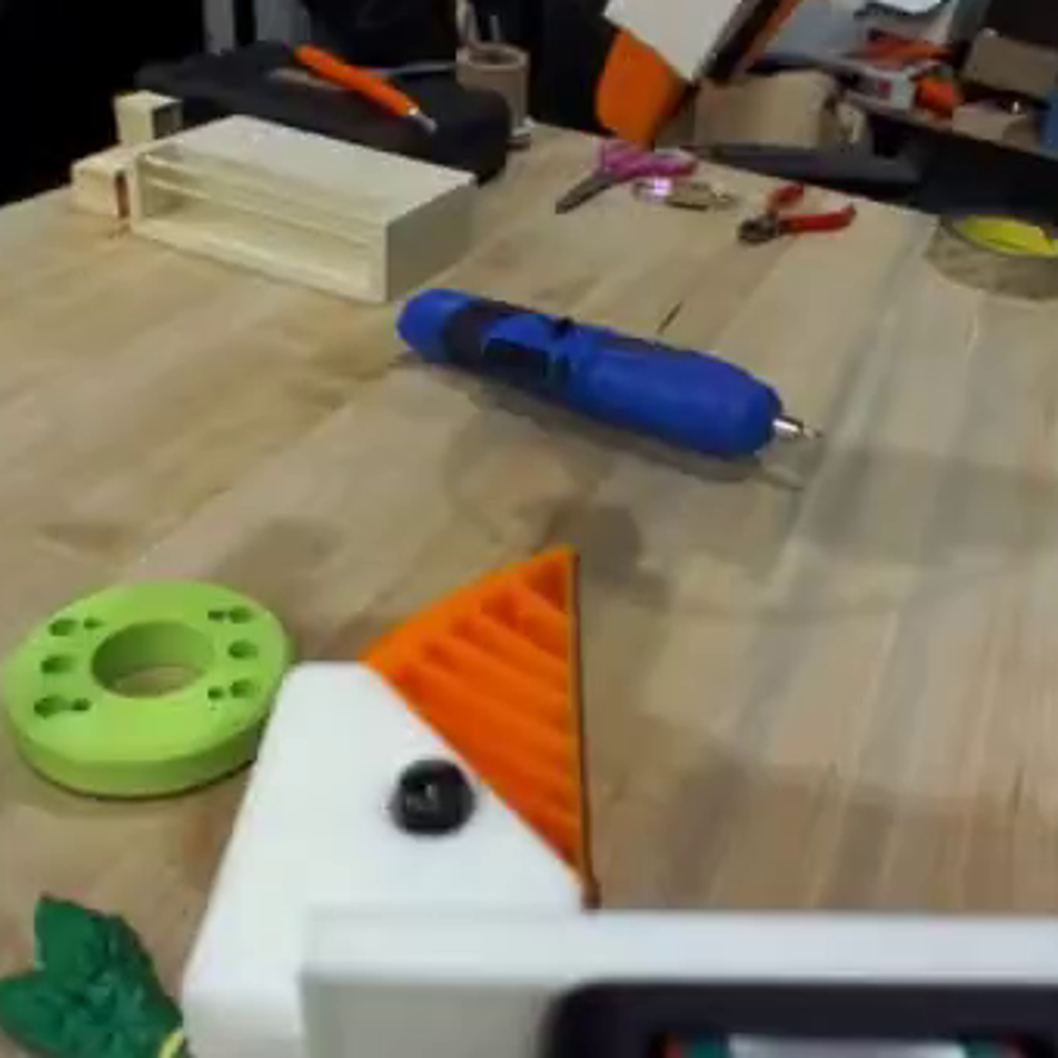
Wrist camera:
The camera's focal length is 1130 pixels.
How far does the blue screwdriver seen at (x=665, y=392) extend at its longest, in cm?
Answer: Roughly 22.0cm
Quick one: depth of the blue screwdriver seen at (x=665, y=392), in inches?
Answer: Roughly 21.2in
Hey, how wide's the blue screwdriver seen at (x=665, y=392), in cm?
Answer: Roughly 4.3cm
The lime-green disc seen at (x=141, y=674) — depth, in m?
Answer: Roughly 0.387m
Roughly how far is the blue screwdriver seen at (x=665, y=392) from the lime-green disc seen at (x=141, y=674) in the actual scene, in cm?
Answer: Roughly 27.0cm
